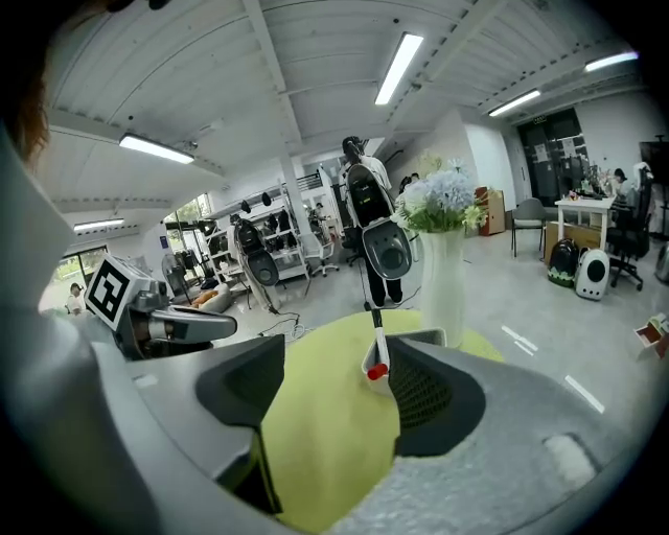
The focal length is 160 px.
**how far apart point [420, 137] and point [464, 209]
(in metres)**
4.97m

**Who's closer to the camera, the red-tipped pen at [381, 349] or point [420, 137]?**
the red-tipped pen at [381, 349]

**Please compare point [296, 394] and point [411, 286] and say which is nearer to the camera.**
point [296, 394]

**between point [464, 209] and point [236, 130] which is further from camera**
point [236, 130]

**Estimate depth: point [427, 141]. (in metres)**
3.11m

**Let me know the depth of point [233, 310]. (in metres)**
2.39m

